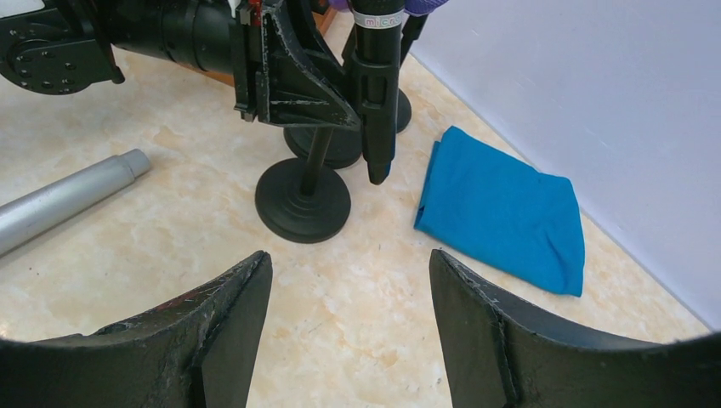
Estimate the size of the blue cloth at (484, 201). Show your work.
Real size ≈ 24.0 cm
Edge pixels: (426, 175), (584, 247)
Size in pixels = √((584 - 426)² + (247 - 175)²) = 174 px
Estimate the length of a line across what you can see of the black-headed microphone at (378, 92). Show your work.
Real size ≈ 3.7 cm
Edge pixels: (351, 92), (397, 92)
Size in pixels = 397 - 351 = 46 px
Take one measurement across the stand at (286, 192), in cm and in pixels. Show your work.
Real size ≈ 10.7 cm
Edge pixels: (255, 200), (341, 179)
Size in pixels = √((341 - 255)² + (200 - 179)²) = 89 px
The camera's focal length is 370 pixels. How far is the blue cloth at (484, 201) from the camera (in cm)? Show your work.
Depth = focal length × real size / size in pixels = 370 × 24.0 / 174 = 51.0 cm
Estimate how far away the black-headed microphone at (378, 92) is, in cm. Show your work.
Depth = focal length × real size / size in pixels = 370 × 3.7 / 46 = 29.8 cm
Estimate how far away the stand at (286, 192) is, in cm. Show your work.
Depth = focal length × real size / size in pixels = 370 × 10.7 / 89 = 44.5 cm
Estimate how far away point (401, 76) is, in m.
0.642
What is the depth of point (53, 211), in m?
0.322
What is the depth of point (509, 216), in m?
0.514
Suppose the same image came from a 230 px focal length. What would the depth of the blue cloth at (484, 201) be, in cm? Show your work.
Depth = focal length × real size / size in pixels = 230 × 24.0 / 174 = 31.7 cm
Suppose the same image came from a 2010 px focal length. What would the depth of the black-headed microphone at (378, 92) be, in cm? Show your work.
Depth = focal length × real size / size in pixels = 2010 × 3.7 / 46 = 161.7 cm
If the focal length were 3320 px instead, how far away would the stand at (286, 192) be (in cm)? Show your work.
Depth = focal length × real size / size in pixels = 3320 × 10.7 / 89 = 399.1 cm
